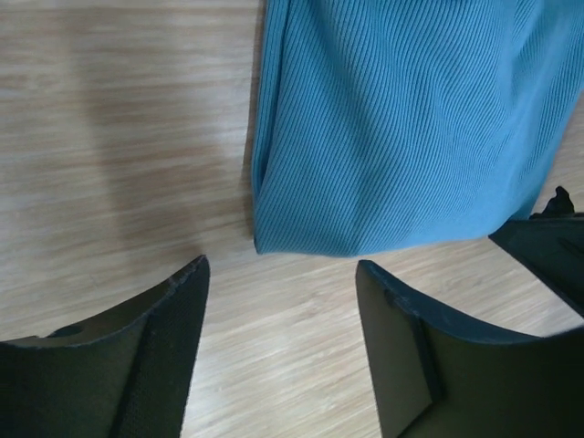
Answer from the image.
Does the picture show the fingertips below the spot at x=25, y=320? No.
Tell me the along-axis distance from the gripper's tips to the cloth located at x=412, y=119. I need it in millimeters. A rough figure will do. About 28 mm, forward only.
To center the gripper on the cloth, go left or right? Right, no doubt.
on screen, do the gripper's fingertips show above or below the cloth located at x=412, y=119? The gripper's fingertips appear below the cloth located at x=412, y=119 in the 2D image.
